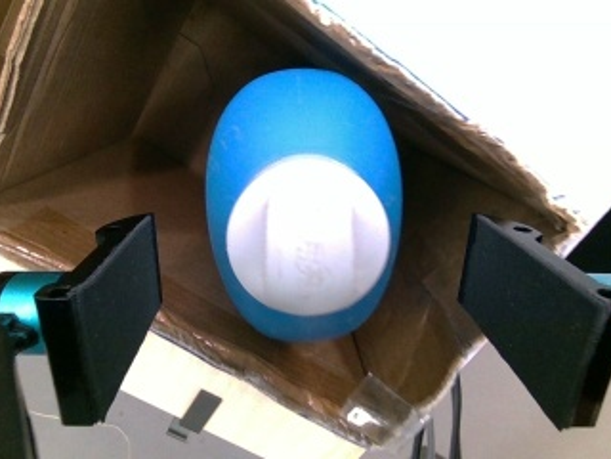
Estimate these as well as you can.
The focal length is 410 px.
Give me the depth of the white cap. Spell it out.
eight centimetres
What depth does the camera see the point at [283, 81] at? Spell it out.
ten centimetres
